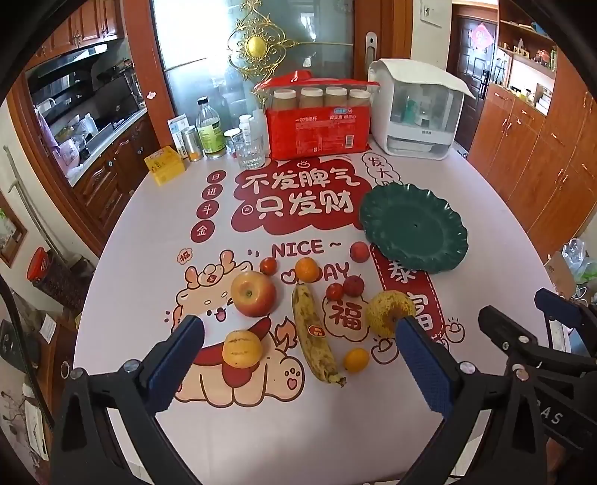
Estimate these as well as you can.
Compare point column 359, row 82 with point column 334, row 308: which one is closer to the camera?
point column 334, row 308
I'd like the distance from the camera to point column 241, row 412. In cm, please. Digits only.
24.8
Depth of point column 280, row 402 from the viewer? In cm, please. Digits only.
25.7
